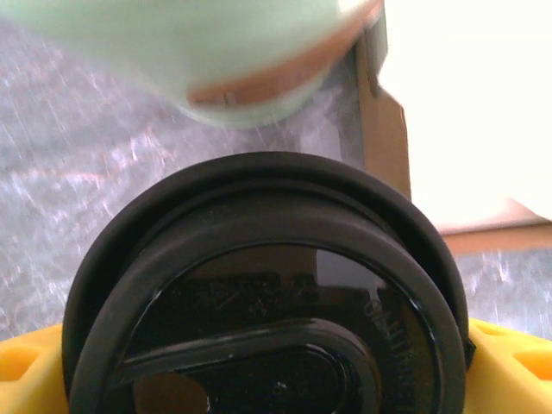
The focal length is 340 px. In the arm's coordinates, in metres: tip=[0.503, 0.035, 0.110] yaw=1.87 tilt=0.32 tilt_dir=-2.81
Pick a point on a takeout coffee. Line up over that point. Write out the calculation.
Takeout coffee: at (267, 285)
Spot straight below the gripper: (280, 331)
Gap right in the picture ≈ -0.002 m
Gap up in the picture ≈ 0.026 m
Picture right, in the arm's axes = (cos(yaw), sin(yaw)) = (cos(1.87), sin(1.87)) = (-0.295, 0.956)
Picture up, in the arm's axes = (-sin(yaw), cos(yaw)) = (-0.956, -0.295)
Move = gap right × picture right + gap up × picture up = -0.002 × (-0.295, 0.956) + 0.026 × (-0.956, -0.295) = (-0.024, -0.010) m
Target = tip + move = (0.503, 0.035) + (-0.024, -0.010) = (0.479, 0.025) m
Distance to move = √((-0.024)² + (-0.010)²) = 0.026 m
Lined up already (within 0.02 m)? 0.026 ≥ 0.02, so no
